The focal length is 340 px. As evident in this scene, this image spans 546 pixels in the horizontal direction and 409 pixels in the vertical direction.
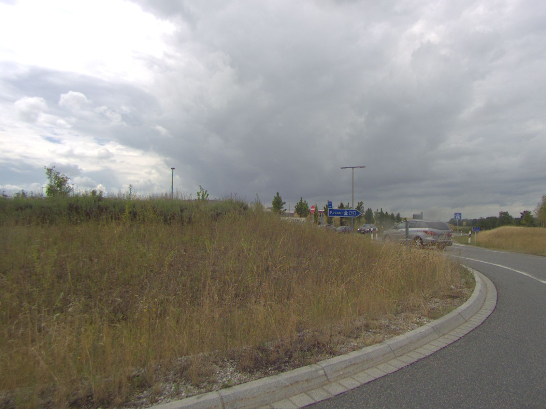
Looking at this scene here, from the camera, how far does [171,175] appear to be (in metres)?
36.4

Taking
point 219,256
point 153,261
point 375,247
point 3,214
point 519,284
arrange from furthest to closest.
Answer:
point 375,247
point 3,214
point 519,284
point 219,256
point 153,261

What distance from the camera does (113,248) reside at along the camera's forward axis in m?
6.11

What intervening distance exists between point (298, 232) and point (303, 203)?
52.0 meters

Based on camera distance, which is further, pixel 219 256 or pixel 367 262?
pixel 367 262

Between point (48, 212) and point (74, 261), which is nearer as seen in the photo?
point (74, 261)

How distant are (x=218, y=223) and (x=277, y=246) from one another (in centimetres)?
233

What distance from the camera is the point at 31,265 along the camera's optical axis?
5359 mm

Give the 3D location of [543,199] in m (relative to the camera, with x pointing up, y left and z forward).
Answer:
(0.59, -37.08, 45.96)

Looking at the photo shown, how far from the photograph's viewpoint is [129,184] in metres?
8.12

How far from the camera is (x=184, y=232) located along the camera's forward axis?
8.39m

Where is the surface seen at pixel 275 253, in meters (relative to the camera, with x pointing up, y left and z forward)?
(-1.05, -0.05, 7.53)

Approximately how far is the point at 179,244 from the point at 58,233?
2465mm

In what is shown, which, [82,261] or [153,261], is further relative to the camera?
[153,261]

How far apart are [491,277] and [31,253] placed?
32.1 feet

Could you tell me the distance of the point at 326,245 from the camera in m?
9.17

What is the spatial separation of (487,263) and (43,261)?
12151 millimetres

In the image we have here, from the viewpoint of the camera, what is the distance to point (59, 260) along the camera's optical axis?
5.48m

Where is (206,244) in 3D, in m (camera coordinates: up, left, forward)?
(-0.82, 1.41, 7.11)

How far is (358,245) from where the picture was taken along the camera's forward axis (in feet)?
33.2

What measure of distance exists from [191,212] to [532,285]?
854 centimetres

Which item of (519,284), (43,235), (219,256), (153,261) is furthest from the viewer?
(519,284)

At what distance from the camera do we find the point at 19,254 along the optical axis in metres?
5.51
